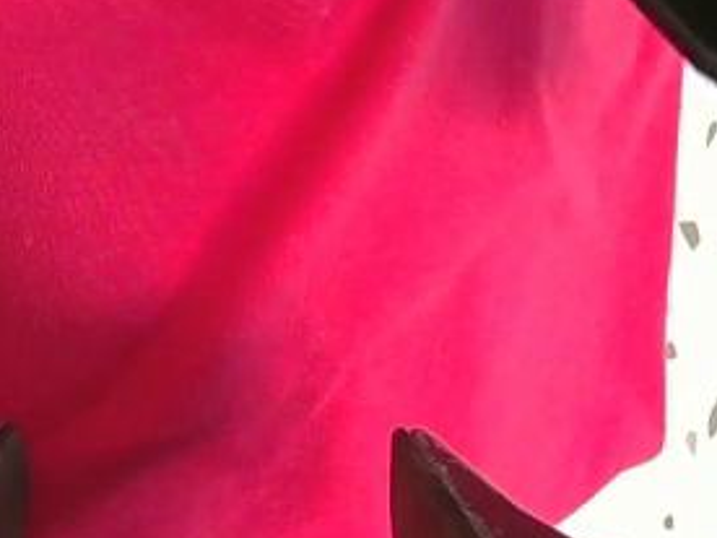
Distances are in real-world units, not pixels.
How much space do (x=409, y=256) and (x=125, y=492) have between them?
7.1cm

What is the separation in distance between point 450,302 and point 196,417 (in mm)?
65

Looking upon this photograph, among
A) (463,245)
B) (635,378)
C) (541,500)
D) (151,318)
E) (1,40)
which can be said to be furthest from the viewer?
(635,378)

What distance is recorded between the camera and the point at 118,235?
14.8cm

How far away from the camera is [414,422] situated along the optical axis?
0.21 metres

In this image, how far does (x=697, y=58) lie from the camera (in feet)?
0.43

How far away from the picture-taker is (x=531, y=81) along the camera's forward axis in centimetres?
21.0

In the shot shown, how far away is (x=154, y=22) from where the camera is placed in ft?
0.48

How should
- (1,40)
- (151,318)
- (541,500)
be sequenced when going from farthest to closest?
1. (541,500)
2. (151,318)
3. (1,40)

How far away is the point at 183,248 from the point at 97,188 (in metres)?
0.02

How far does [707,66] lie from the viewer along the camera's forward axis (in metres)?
0.13

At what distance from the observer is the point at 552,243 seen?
23.3cm

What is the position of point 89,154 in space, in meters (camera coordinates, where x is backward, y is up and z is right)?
(-0.142, 0.016, -0.038)

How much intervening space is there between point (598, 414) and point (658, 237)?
0.160 feet

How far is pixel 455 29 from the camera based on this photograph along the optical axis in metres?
0.19

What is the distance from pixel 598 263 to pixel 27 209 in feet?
0.52

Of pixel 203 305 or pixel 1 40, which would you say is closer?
pixel 1 40

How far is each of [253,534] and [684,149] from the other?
19.1 centimetres

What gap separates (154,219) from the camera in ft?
0.50

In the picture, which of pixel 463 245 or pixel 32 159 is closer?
pixel 32 159

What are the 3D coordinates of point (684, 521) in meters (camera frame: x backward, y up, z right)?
(-0.361, -0.087, 0.112)

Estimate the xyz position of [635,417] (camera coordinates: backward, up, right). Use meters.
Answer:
(-0.283, -0.040, 0.074)
